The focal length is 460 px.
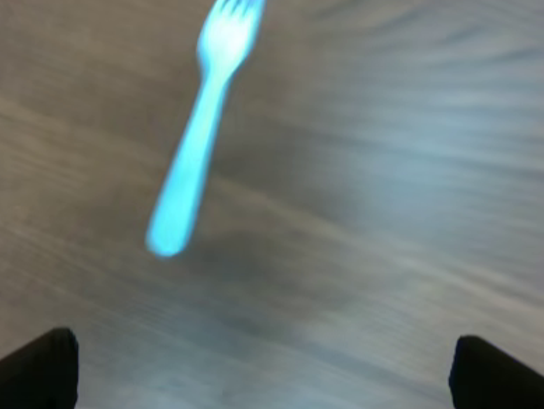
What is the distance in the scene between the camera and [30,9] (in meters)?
0.252

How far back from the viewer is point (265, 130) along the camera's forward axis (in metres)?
0.252

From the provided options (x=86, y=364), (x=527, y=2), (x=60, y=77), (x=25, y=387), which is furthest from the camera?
(x=86, y=364)

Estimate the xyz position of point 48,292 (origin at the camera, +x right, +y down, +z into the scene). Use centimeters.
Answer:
(-13.4, 5.2, 27.2)

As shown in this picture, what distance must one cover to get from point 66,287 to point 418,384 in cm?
21.4

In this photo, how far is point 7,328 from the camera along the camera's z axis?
0.907 ft

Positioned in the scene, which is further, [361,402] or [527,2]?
[361,402]

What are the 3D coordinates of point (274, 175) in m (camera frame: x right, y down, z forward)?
(0.001, -0.016, 0.254)

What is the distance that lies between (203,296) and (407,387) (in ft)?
0.423

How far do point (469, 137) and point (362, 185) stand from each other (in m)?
0.062

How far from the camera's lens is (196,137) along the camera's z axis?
0.836 feet

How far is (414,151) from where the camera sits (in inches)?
9.76

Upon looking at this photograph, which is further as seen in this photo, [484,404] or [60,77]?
[60,77]

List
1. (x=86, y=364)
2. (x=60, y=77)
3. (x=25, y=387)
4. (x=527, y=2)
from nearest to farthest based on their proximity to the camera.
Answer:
(x=25, y=387) < (x=527, y=2) < (x=60, y=77) < (x=86, y=364)

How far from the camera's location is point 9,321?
0.906 feet

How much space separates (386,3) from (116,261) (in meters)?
0.209

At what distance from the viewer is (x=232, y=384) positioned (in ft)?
0.890

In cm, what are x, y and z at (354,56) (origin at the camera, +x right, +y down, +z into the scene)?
(4.5, -8.0, 24.4)

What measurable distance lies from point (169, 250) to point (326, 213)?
0.092m

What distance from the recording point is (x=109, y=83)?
0.254 m

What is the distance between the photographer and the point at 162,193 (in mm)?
260

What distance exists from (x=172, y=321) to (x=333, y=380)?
10.0 centimetres
